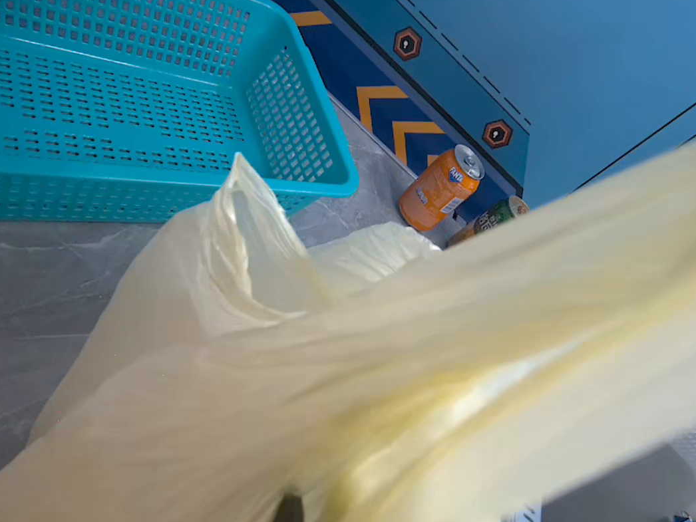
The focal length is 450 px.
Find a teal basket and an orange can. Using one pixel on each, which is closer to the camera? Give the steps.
Teal basket: at (80, 74), depth ≈ 45.8 cm
Orange can: at (448, 182), depth ≈ 60.2 cm
Comparison: 45.8 < 60.2
Answer: teal basket
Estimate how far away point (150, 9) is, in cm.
46.6
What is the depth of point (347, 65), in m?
0.74
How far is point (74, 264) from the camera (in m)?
0.36
